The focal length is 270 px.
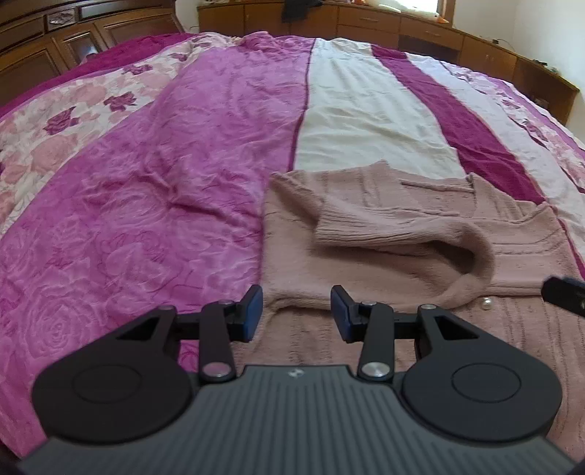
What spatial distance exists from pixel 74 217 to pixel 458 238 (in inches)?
17.80

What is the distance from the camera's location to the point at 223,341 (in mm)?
73

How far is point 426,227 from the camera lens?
0.722 ft

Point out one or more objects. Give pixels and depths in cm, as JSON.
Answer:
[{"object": "small pearl-like button", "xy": [486, 303], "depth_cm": 21.0}, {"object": "dusty-pink knitted cardigan", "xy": [420, 234], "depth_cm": 21.8}]

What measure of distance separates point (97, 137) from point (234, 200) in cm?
36.2

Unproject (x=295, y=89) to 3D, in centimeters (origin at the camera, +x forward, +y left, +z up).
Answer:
(58.9, 0.1, 32.1)

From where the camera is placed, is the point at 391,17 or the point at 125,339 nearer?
the point at 125,339

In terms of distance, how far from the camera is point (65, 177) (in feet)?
1.082

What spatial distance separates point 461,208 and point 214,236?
321 millimetres

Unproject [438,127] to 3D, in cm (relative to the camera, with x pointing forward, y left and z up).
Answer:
(49.3, -30.2, 20.6)

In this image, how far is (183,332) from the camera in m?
0.088

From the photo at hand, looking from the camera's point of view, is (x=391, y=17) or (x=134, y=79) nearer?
(x=134, y=79)

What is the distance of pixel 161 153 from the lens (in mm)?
372

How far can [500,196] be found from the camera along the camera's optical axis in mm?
345

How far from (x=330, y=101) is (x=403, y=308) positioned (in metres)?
0.480

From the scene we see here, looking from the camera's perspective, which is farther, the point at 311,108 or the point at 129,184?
the point at 311,108

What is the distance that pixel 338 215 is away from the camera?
0.828 feet

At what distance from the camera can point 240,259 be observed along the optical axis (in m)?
0.258
